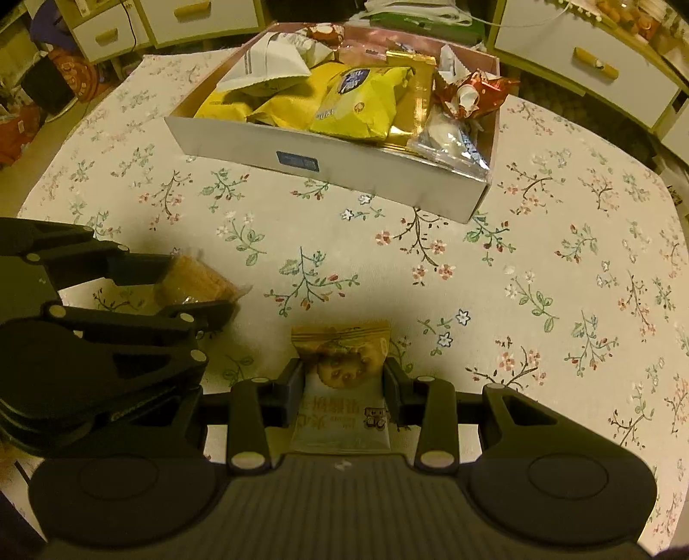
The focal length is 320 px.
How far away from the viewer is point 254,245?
0.204 metres

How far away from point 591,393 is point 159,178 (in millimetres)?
371

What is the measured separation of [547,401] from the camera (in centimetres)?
15.9

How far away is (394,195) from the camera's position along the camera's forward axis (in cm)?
20.7

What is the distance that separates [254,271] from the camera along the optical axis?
0.648ft

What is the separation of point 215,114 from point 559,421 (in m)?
0.278

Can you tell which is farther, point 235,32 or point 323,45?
point 235,32

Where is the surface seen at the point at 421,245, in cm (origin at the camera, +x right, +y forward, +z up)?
(5.1, 20.0, 3.0)

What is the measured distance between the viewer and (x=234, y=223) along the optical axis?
0.702 ft

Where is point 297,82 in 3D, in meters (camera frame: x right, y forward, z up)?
(-0.031, 0.186, 0.145)

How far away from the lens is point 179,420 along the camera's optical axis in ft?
0.215

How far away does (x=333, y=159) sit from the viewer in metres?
0.195

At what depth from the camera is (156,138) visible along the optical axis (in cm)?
25.0

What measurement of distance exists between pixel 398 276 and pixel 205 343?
0.124 m

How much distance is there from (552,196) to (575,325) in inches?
4.34

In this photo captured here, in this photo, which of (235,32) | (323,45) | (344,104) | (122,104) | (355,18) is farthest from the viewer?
(235,32)

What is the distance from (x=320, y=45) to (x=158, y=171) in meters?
0.173

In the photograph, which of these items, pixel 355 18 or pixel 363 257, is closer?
pixel 363 257

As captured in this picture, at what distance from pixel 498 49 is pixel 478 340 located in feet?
2.216

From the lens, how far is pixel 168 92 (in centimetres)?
28.6

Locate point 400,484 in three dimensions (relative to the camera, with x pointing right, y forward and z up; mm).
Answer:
(11, 50, -35)

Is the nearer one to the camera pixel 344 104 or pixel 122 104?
pixel 344 104

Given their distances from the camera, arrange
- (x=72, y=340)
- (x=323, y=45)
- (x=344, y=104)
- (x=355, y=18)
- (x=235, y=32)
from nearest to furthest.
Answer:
(x=72, y=340) → (x=344, y=104) → (x=323, y=45) → (x=355, y=18) → (x=235, y=32)
